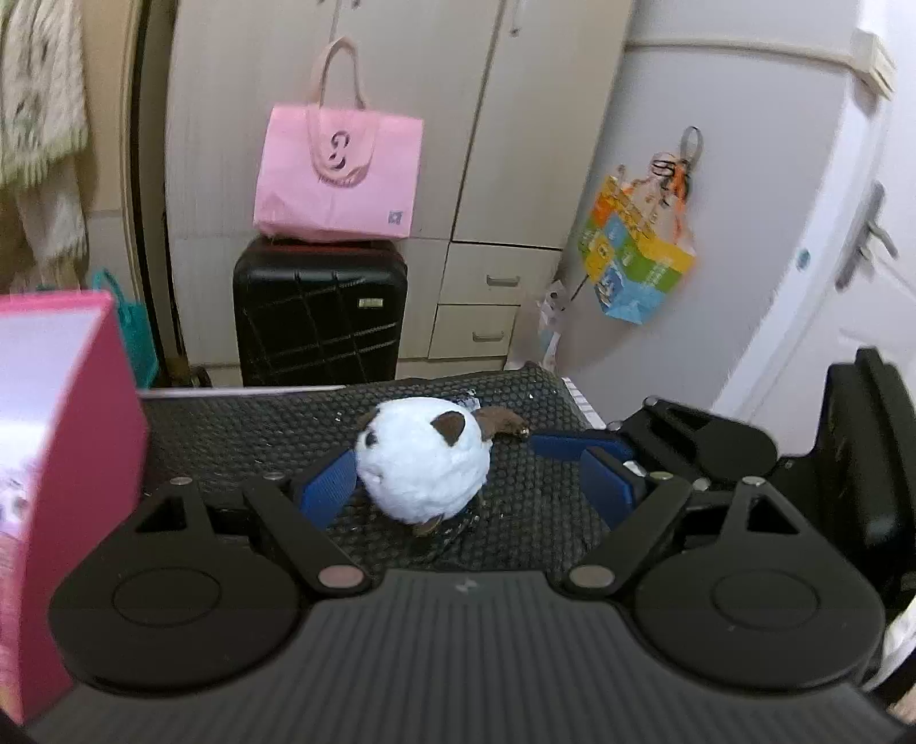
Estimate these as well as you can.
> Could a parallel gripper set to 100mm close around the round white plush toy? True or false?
True
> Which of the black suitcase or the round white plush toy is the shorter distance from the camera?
The round white plush toy
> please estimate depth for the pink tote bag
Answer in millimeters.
743mm
